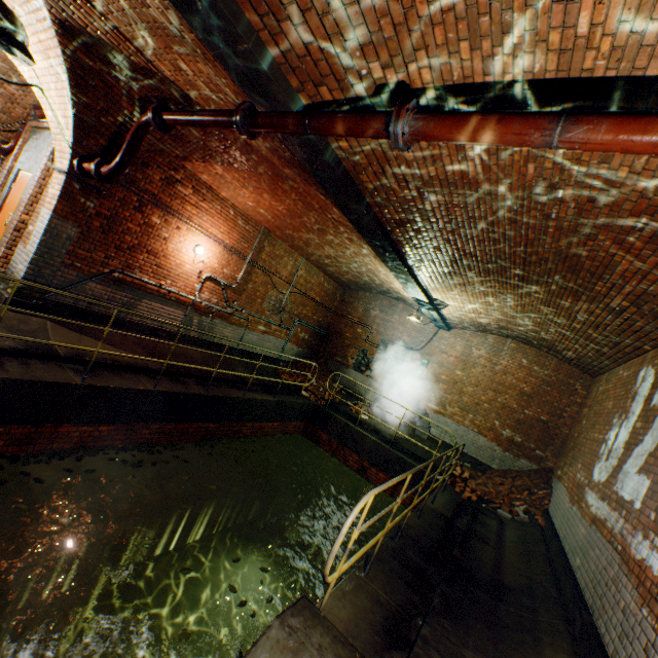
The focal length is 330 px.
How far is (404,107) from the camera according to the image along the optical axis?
264 cm

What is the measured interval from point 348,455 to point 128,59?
1037 cm

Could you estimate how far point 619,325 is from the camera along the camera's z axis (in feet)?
18.7

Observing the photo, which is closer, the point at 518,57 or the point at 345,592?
the point at 518,57

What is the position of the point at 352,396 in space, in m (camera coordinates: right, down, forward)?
(0.93, 2.70, 13.19)

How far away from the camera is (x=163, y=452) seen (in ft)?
23.1

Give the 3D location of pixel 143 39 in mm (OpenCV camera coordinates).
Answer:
(-2371, -3697, 4203)

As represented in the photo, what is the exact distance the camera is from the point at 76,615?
6.28m

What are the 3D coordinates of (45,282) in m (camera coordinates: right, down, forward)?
(-5.25, -0.87, 6.10)

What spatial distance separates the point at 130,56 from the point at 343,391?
11377 mm

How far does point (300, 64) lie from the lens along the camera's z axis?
9.91 feet

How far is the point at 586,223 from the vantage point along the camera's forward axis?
381 centimetres

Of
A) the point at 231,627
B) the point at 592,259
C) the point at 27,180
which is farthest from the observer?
the point at 231,627

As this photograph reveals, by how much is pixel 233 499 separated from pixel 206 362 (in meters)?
4.19

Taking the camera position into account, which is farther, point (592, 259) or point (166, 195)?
point (166, 195)

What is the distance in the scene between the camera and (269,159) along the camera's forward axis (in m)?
5.91

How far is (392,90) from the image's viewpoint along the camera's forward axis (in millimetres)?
3064

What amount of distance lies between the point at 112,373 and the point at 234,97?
5091 mm

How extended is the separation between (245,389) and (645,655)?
26.8 ft

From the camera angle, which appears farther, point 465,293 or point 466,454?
point 466,454

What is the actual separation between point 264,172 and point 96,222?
11.5 ft

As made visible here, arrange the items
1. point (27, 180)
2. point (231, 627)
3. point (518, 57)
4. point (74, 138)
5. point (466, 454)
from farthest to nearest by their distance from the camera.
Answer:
point (466, 454)
point (231, 627)
point (27, 180)
point (74, 138)
point (518, 57)

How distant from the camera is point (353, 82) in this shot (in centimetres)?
308
